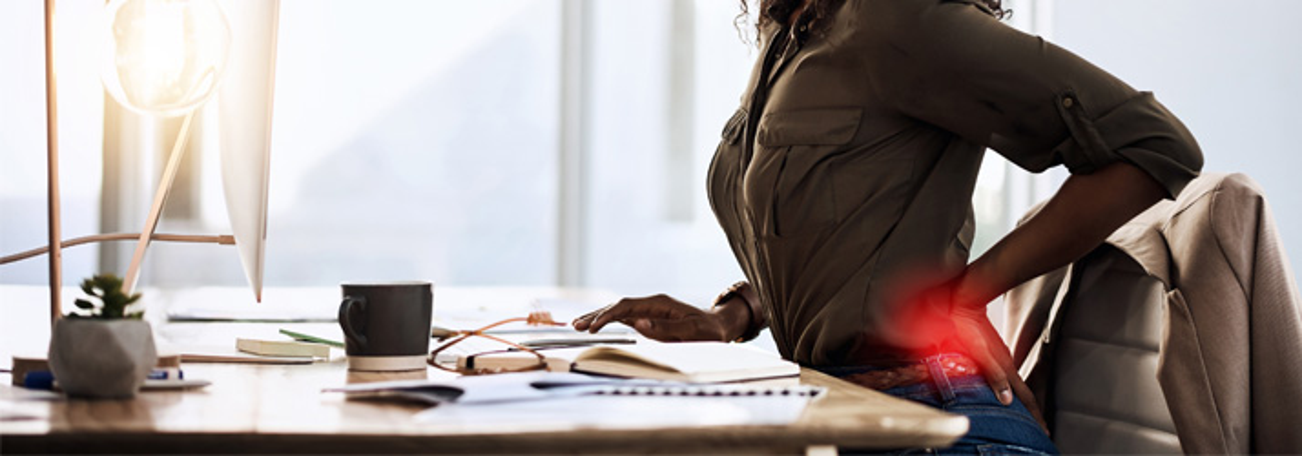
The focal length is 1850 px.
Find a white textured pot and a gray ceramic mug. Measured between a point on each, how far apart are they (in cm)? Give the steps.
White textured pot: at (101, 356), depth ≈ 165.1 cm
Gray ceramic mug: at (387, 325), depth ≈ 198.4 cm
Offset in the image plane ≈ 20.8 cm
Depth offset = 198.4 − 165.1 = 33.3 cm
Total distance = √(offset in the image plane² + depth offset²) = √(20.8² + 33.3²) = 39.3 cm
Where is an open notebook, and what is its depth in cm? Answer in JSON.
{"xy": [651, 360], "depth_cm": 180.6}
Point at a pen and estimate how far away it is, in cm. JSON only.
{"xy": [50, 378], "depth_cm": 172.0}
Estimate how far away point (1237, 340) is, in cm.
223.5
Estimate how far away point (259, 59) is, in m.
2.023
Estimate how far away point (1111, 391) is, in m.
2.412
